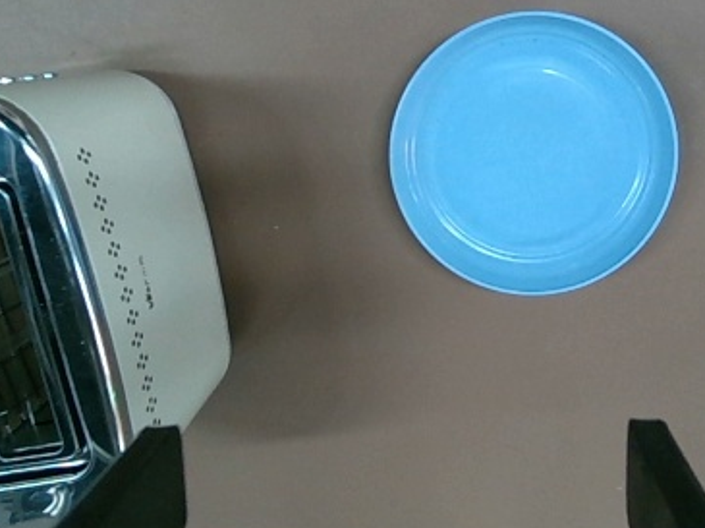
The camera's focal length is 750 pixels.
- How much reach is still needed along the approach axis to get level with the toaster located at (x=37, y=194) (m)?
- 0.203 metres.
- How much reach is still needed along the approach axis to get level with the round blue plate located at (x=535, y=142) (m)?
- 0.371 metres.
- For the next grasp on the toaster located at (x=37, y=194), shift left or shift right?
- Left.
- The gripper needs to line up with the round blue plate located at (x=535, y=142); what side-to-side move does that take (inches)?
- 2.5 inches to the right.
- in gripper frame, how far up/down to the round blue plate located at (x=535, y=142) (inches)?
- 1.5 inches up.
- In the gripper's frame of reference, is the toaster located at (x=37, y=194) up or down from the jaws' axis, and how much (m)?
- 0.025 metres up.
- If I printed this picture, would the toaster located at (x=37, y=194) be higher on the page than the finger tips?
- Yes.
